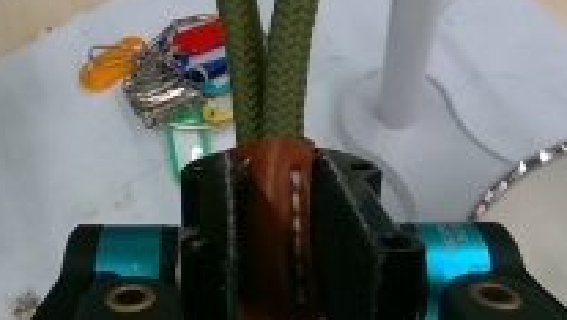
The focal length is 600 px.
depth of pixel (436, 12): 0.246 meters
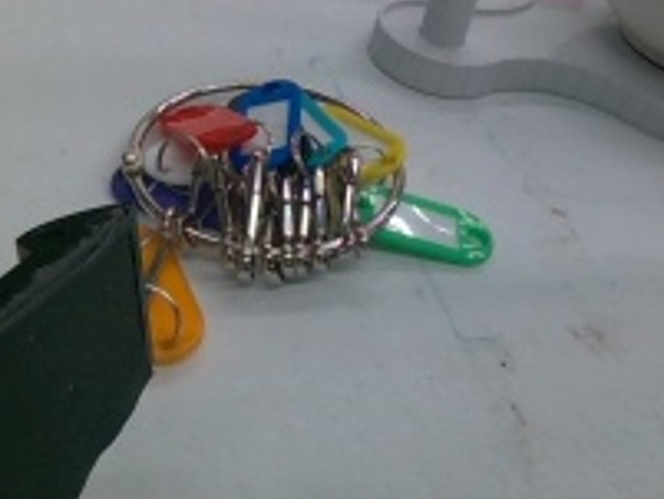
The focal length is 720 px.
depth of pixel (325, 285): 0.210 meters
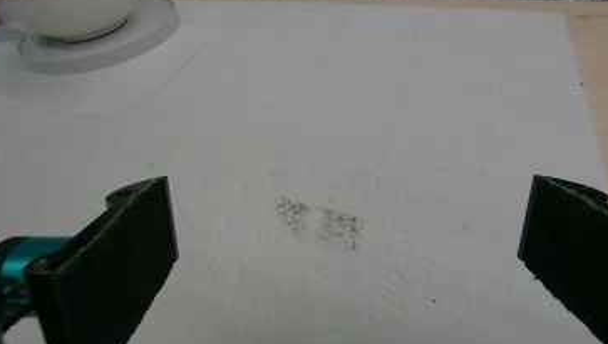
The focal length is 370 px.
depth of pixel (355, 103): 0.272 meters
